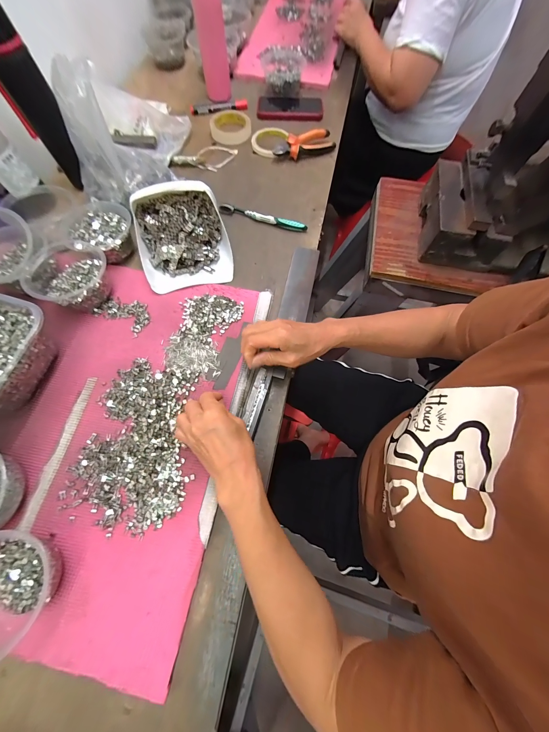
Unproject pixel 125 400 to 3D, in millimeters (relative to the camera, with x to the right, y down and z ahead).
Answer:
(-216, 51, 373)

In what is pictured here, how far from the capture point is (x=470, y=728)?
15.3 centimetres

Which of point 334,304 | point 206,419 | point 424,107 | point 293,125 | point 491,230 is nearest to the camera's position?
point 206,419

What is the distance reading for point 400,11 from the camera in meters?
0.686

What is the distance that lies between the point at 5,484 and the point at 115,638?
218 mm

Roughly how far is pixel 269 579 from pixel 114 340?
1.298ft

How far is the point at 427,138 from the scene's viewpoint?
82.0 centimetres

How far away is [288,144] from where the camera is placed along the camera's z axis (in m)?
0.583

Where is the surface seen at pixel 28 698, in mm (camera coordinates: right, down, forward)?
(-264, 358, 276)

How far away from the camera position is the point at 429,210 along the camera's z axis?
0.527 m

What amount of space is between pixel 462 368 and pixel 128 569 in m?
0.462

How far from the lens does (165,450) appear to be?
35.4 centimetres

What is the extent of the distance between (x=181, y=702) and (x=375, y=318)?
20.22 inches

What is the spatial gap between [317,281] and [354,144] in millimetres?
474

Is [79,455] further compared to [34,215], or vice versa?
[34,215]

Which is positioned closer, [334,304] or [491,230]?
[491,230]

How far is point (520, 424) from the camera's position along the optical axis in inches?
8.78

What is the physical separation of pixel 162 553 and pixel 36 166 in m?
0.767

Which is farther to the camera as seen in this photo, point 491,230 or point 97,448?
point 491,230

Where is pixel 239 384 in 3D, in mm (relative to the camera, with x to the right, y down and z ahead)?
(-53, 28, 395)

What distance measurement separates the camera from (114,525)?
0.325 m

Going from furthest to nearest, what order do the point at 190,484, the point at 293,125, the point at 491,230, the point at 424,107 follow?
the point at 424,107, the point at 293,125, the point at 491,230, the point at 190,484

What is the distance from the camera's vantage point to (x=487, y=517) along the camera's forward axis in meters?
0.214
